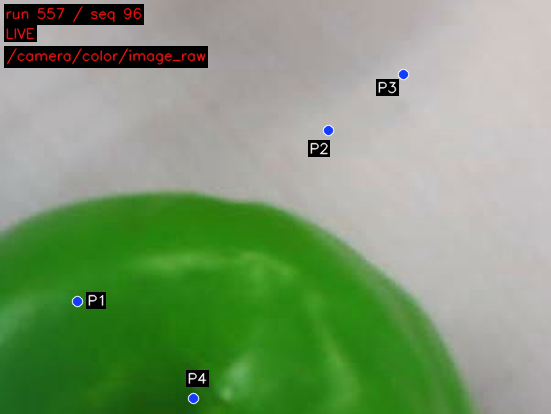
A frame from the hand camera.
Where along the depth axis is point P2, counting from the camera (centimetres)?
16.2
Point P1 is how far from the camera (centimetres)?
8.6
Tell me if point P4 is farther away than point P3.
no
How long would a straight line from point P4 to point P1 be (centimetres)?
1.6
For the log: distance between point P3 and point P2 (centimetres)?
1.9
